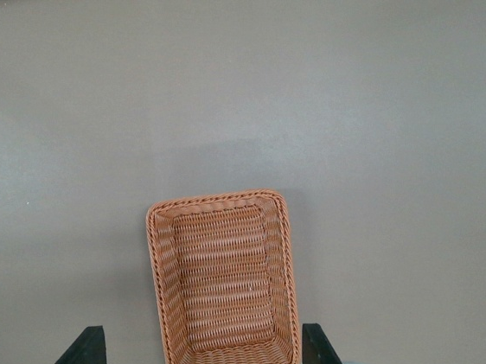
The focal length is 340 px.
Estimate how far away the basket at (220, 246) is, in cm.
59.7
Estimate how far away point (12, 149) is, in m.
0.630
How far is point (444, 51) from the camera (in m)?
0.602
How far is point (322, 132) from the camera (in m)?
0.619
